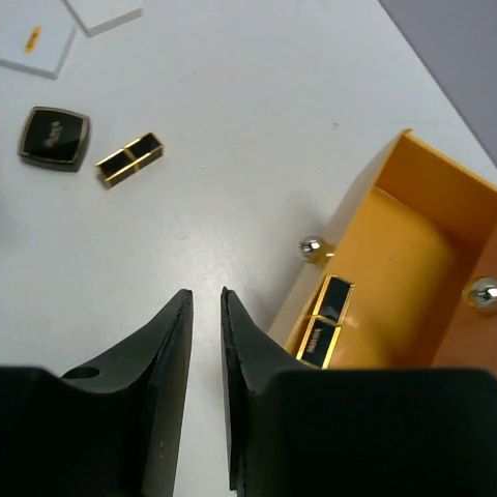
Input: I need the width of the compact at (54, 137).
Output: ~7.0 cm
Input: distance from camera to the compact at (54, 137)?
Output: ~43.5 cm
